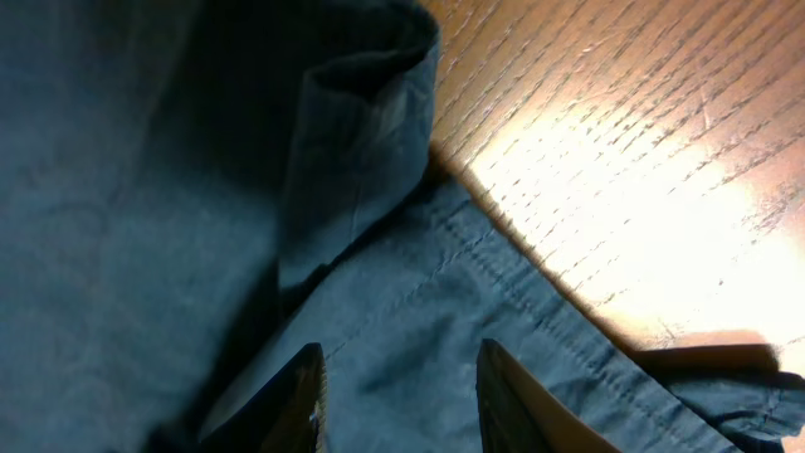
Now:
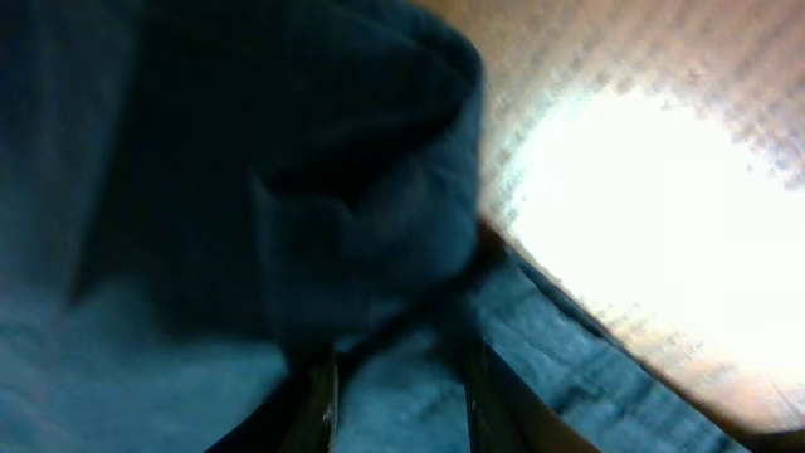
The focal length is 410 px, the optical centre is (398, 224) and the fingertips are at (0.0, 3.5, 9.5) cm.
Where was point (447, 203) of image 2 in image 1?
[412, 127]
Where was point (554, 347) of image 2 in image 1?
[488, 258]
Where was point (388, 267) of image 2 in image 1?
[376, 166]
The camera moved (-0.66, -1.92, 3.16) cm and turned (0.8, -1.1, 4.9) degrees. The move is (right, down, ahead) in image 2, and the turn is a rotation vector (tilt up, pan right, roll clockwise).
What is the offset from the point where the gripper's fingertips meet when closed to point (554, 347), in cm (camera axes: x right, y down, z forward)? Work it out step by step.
Match in image 1: (488, 258)
Lens distortion: small
Without the rotation = (488, 258) rotated by (-0.8, 1.1, -4.9) degrees = (499, 256)
Shift in y = 256 - 347 = -91 px
Pixels from centre = 256 - 224 = 32 px
Depth = (focal length * move down - pixels from centre * move ahead) / shift = (410 * (-1.92) - 32 * 3.16) / (-91) = (-787.2 - 101.12) / (-91) = -888.32 / (-91) = 9.8 cm
Right of the camera = (x - centre x) * depth / focal length = (554 - 398) * 9.8 / 410 = 3.7 cm
Down from the camera = (y - centre y) * depth / focal length = (347 - 224) * 9.8 / 410 = 2.9 cm
Offset = (right, down, depth) - fingertips = (3.7, 2.9, 9.8) - (0.0, 3.5, 9.5) = (3.7, -0.6, 0.3) cm
Between the fingers? maybe
